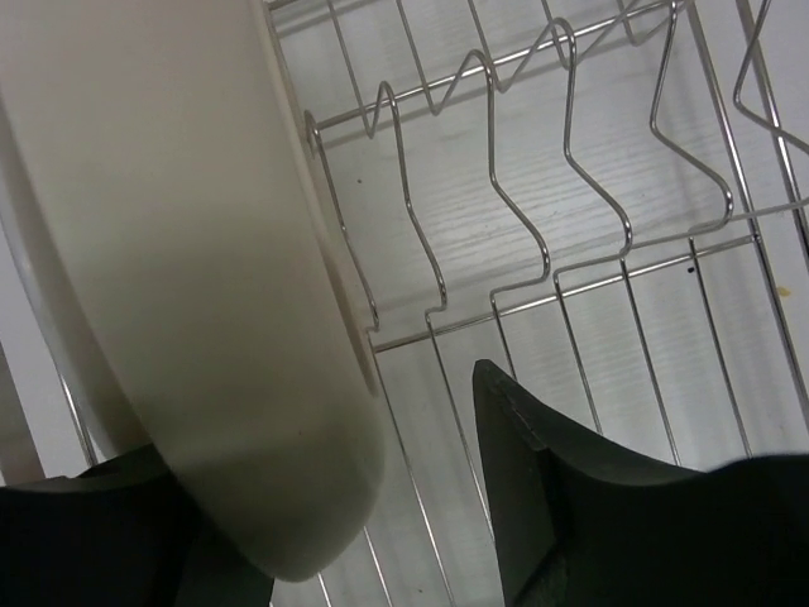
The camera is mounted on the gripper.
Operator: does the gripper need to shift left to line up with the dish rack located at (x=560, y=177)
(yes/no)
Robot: no
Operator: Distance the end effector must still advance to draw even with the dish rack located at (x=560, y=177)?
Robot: Still 12.5 cm.
